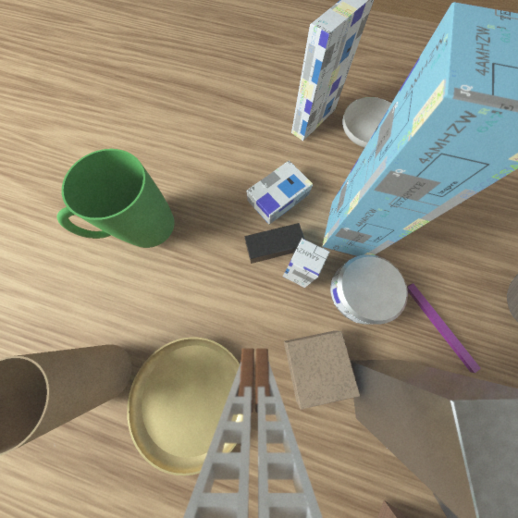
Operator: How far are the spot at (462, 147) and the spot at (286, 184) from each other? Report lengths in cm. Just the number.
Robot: 20.7
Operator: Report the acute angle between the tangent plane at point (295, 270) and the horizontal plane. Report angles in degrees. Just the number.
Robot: 89
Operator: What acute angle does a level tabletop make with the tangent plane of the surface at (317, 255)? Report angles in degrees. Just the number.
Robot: 0
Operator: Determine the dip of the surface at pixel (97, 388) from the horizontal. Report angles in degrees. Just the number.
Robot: 89
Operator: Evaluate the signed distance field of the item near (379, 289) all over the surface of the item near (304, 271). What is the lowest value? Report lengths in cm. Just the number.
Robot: 2.7
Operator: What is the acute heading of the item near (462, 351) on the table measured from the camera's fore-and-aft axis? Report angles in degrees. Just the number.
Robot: 31
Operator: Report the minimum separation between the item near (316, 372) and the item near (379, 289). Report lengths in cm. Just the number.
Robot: 2.2
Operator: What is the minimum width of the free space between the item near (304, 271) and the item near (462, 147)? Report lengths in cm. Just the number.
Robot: 3.4
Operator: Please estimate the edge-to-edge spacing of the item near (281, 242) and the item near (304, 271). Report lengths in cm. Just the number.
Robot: 0.5
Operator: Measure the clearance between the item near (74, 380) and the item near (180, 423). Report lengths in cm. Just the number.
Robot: 1.1
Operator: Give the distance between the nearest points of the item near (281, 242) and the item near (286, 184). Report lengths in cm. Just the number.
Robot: 1.7
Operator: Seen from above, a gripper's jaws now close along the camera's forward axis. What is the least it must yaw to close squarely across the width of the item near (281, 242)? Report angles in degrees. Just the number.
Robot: 15
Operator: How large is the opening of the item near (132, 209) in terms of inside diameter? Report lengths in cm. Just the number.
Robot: 8.0
